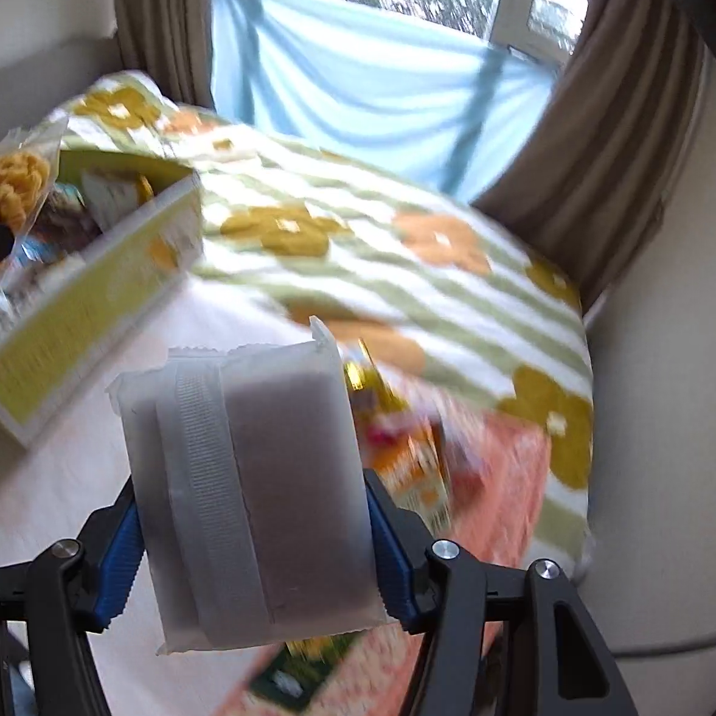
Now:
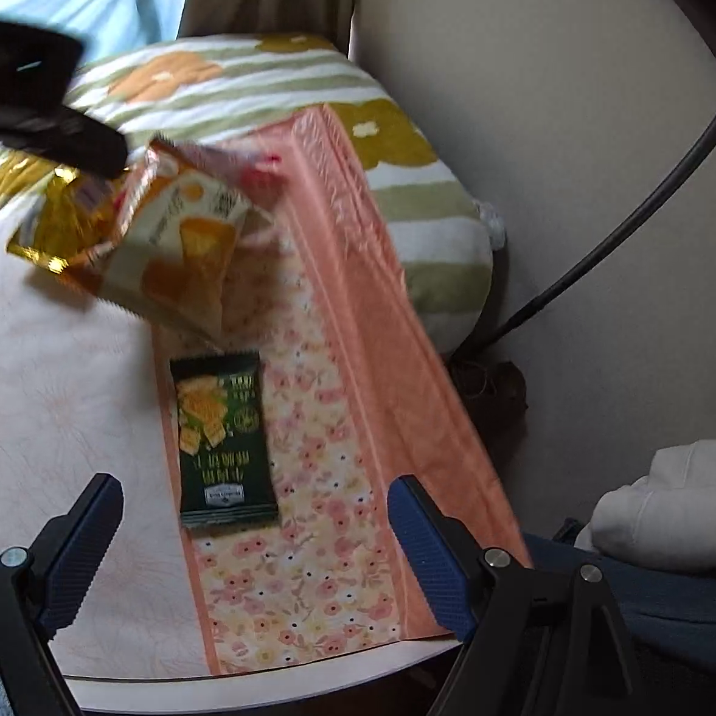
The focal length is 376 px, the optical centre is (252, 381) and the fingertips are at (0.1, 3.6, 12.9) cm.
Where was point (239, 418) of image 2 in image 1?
[334, 654]
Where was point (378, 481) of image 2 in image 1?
out of view
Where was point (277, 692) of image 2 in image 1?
out of view
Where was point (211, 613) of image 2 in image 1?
out of view
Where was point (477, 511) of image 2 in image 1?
out of view
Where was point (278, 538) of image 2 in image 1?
out of view
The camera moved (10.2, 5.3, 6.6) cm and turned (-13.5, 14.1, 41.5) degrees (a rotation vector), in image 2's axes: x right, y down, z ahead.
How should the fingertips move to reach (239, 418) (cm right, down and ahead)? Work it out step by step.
Same point in image 1: (334, 654)
Lens distortion: too large to triangulate
Depth ≈ 19.8 cm
Right of the camera = (x - centre x) × depth / focal length = (239 - 252) × 19.8 / 376 = -0.7 cm
Down from the camera = (y - centre y) × depth / focal length = (418 - 381) × 19.8 / 376 = 1.9 cm
From the fingertips = (right, down, depth) - fingertips = (-0.7, 1.9, 19.8) - (0.1, 3.6, 12.9) = (-0.8, -1.7, 6.9) cm
If I closed now, would that point be between the fingertips? no
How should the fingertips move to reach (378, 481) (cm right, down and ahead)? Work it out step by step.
Same point in image 1: out of view, so can't triangulate
Depth ≈ 18.4 cm
Right of the camera ≈ 6.6 cm
Down from the camera ≈ 5.2 cm
From the fingertips = (right, down, depth) - fingertips = (6.6, 5.2, 18.4) - (0.1, 3.6, 12.9) = (6.5, 1.6, 5.5) cm
If I closed now, would that point be between the fingertips? no
